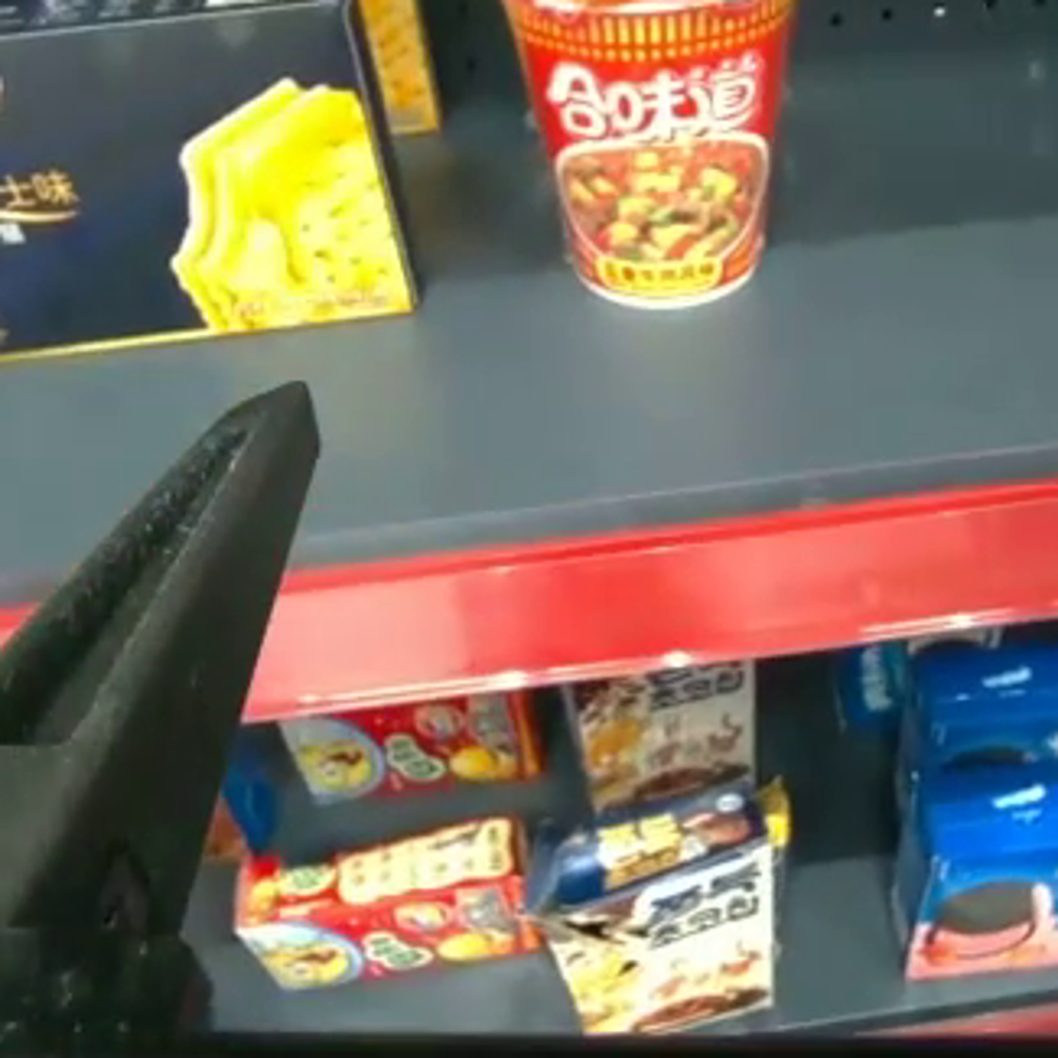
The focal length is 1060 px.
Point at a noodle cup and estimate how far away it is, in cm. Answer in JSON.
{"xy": [652, 99], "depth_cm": 29.8}
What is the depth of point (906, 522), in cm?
29.5
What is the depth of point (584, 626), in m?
0.295
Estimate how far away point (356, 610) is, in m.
0.284
